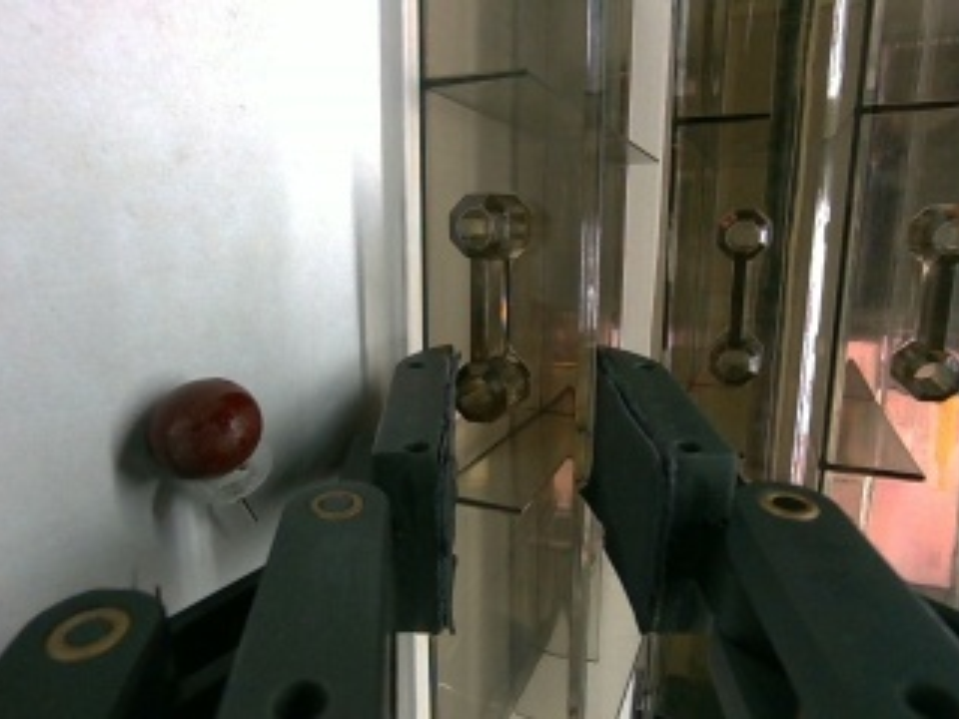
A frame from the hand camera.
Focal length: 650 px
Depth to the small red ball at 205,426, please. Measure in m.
0.064 m
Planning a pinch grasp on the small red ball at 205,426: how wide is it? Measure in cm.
1.1 cm
